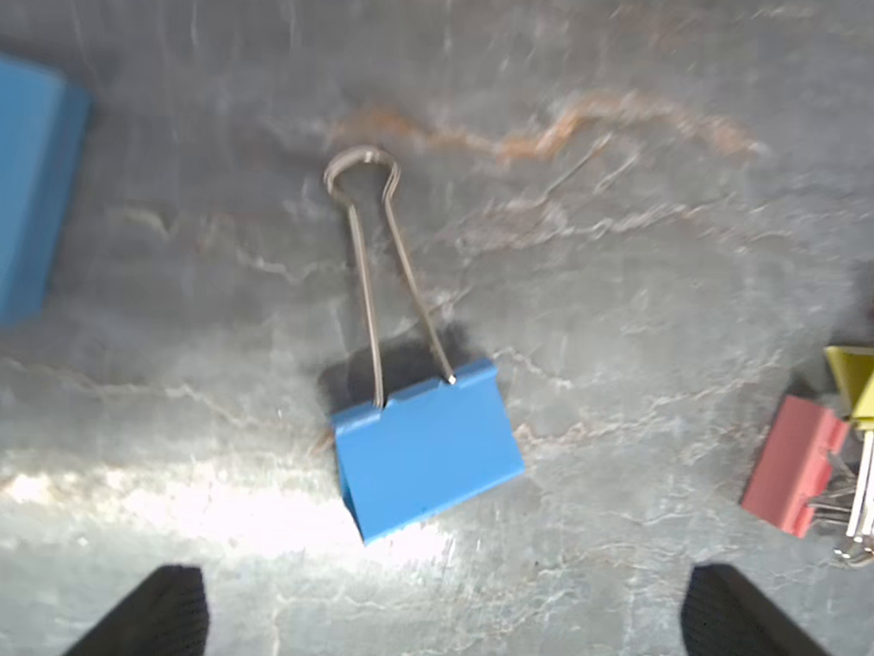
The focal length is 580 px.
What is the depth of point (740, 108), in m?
0.23
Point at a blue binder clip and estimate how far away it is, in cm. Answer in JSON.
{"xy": [424, 448], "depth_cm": 16.5}
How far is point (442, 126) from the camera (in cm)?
17.5
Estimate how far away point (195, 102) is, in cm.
14.7
